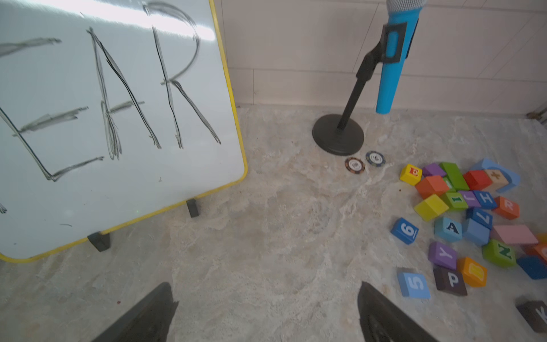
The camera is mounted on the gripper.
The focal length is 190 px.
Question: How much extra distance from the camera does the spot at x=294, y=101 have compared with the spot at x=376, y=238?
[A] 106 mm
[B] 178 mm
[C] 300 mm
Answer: [B]

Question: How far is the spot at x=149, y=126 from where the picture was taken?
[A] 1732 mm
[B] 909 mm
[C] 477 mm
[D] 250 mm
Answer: [D]

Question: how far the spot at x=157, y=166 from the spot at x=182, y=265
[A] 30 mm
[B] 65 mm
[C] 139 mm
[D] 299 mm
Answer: [C]

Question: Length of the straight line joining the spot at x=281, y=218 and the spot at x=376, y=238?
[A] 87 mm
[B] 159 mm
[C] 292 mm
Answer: [B]

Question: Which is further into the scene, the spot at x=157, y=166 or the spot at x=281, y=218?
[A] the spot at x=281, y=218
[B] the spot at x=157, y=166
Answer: [A]

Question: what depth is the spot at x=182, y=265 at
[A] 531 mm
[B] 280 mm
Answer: [B]

